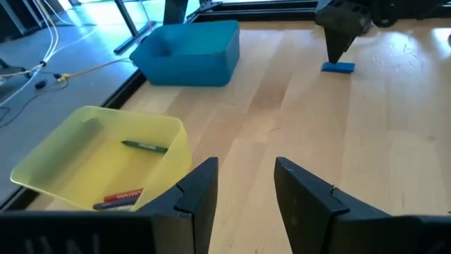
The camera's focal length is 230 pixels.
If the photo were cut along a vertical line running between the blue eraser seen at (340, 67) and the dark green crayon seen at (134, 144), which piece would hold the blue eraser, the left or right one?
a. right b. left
a.
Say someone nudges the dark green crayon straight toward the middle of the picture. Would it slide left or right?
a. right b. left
a.
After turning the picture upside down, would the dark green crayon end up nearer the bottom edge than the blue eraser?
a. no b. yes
a.
